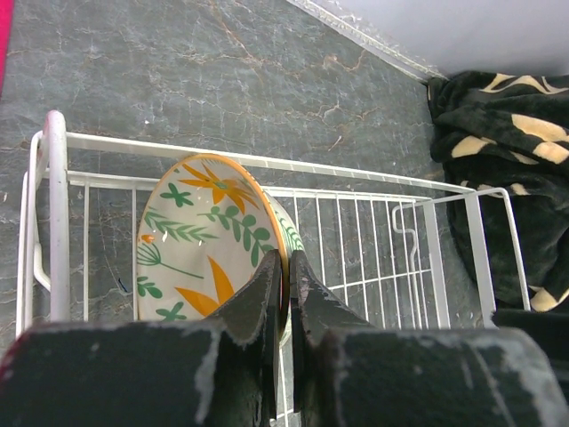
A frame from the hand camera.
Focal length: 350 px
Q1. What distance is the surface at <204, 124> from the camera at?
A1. approx. 30.3 centimetres

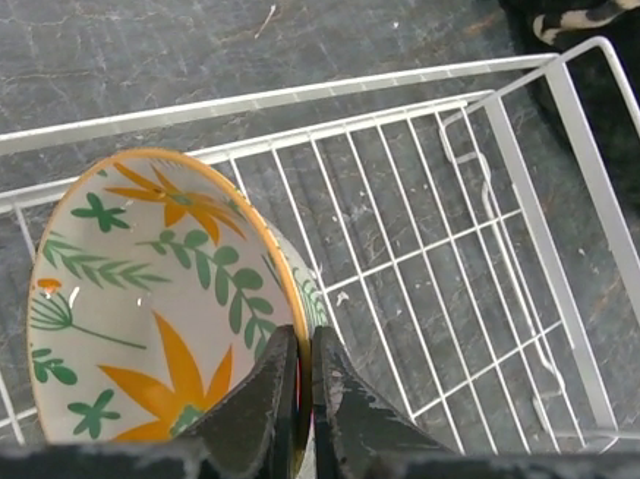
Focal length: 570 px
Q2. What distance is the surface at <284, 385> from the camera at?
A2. approx. 10.2 centimetres

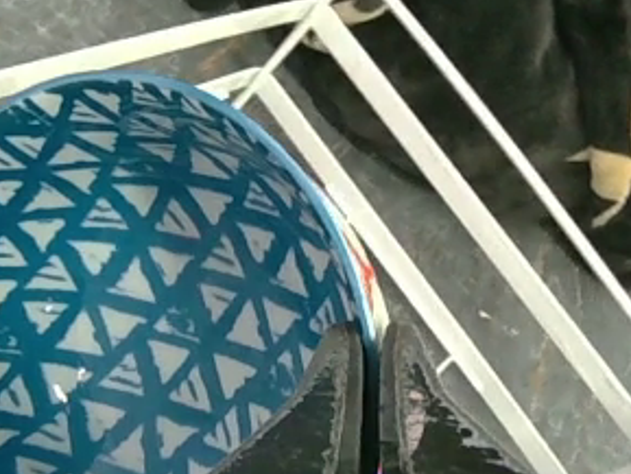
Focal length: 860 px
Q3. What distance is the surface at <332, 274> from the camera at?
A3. approx. 16.7 centimetres

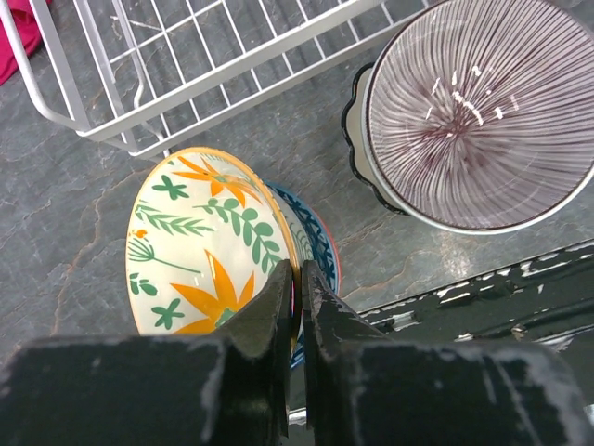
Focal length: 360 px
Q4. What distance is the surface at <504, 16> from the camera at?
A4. approx. 17.8 centimetres

